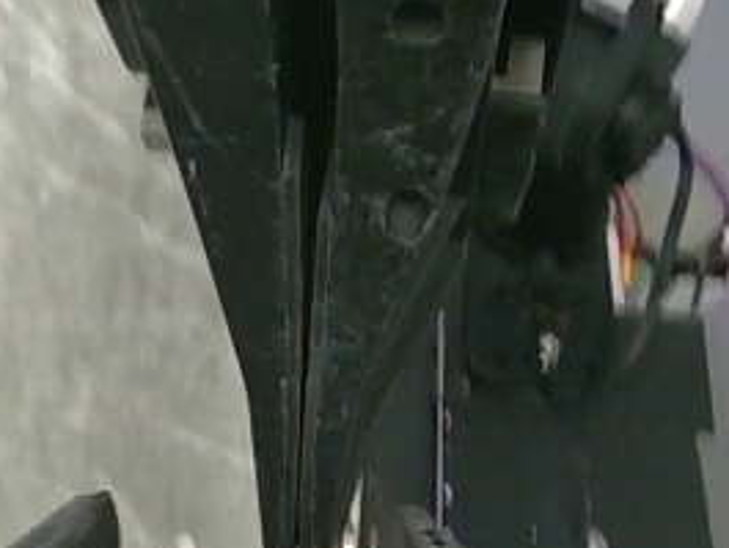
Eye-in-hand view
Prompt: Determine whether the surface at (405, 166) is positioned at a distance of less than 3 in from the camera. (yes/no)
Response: no

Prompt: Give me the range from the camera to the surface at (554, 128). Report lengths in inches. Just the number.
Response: 17.7

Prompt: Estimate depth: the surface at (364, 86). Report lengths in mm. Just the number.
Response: 151

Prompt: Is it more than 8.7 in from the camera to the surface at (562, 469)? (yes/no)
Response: yes

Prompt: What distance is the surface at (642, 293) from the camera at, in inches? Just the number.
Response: 21.2

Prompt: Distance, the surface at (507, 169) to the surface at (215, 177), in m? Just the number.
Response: 0.063

